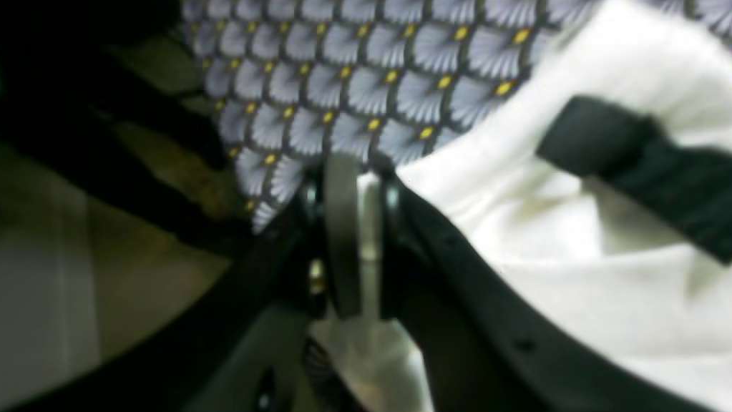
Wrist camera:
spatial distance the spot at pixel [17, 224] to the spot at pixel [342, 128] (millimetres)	1563
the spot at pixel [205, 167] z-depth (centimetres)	124.9
